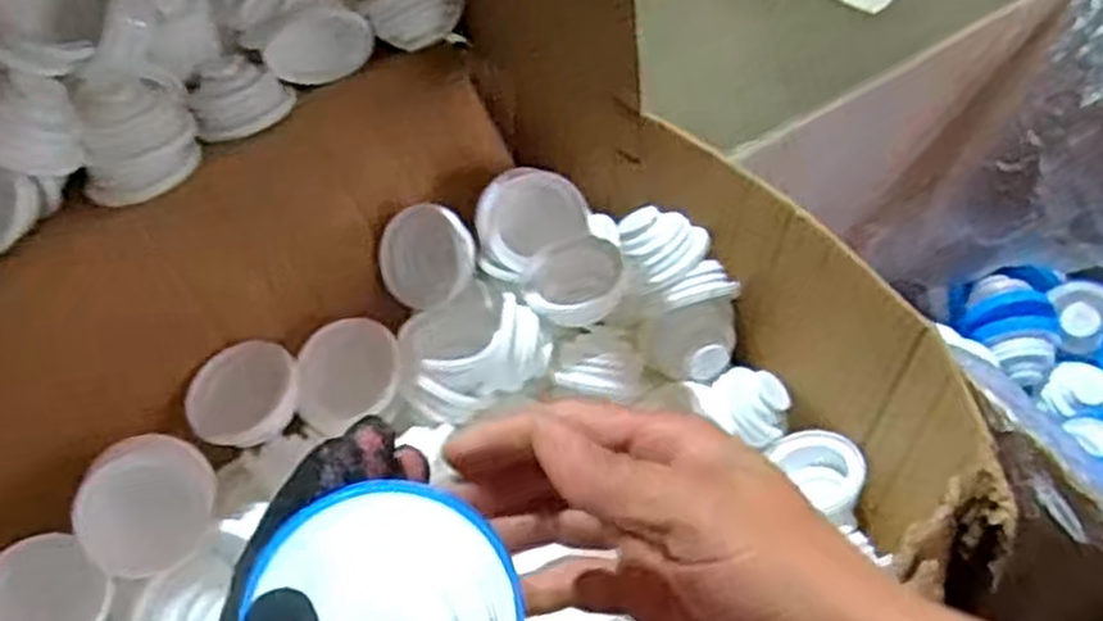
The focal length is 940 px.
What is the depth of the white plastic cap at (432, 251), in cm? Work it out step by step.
Opposite edges: (425, 202), (425, 310)
Real span: about 7.8 cm
Apparent span = 310 - 202 = 108 px
Distance = focal length * real span / apparent span = 940 * 7.8 / 108 = 67.9 cm
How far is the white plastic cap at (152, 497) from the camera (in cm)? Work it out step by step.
Opposite edges: (143, 434), (143, 578)
Real span: about 8.7 cm
Apparent span = 578 - 434 = 144 px
Distance = focal length * real span / apparent span = 940 * 8.7 / 144 = 56.8 cm
